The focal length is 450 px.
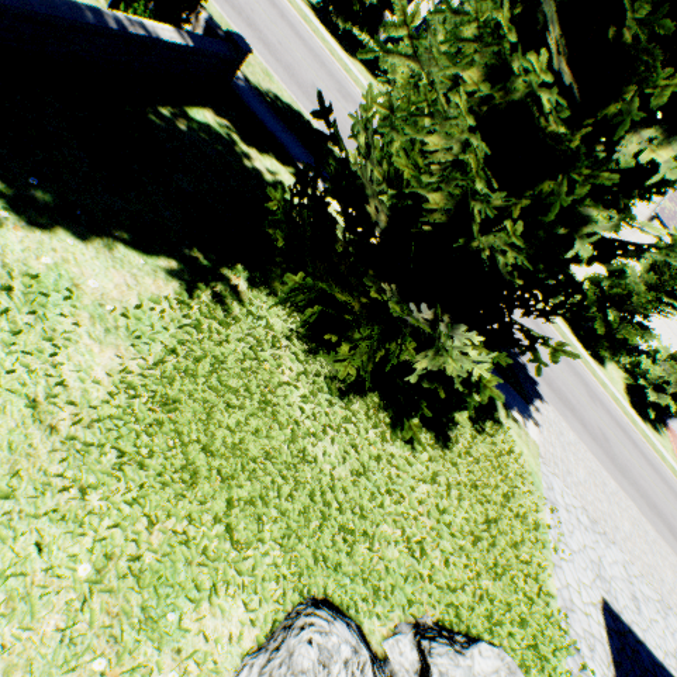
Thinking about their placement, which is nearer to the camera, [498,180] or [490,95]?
[490,95]

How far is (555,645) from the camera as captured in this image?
6652 mm

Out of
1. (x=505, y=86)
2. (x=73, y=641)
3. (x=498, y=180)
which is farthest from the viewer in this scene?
(x=498, y=180)

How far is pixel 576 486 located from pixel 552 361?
22.9ft

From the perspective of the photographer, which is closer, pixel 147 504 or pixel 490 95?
pixel 147 504

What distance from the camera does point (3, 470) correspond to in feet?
10.0

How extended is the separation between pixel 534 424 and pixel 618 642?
476cm

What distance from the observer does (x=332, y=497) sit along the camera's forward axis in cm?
508

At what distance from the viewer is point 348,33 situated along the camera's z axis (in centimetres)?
2594

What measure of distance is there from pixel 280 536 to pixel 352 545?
0.98m

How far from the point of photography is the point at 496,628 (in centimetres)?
587

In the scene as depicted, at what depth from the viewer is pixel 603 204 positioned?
4.88 m

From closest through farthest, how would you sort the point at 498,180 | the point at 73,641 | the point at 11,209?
the point at 73,641
the point at 11,209
the point at 498,180

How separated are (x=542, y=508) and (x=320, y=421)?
594cm

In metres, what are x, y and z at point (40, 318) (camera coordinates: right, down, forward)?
(-2.57, -0.16, 3.86)

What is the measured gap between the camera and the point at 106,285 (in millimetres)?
4553

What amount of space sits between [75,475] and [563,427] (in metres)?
13.6

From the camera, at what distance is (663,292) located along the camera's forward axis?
23824mm

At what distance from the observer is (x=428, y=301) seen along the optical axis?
21.6ft

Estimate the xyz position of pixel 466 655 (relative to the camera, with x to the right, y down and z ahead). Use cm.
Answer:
(127, 314, 438)

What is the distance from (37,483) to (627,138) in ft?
19.1

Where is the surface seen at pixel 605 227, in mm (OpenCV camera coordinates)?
(2678, -1104, 4567)

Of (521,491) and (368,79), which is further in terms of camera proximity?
(368,79)
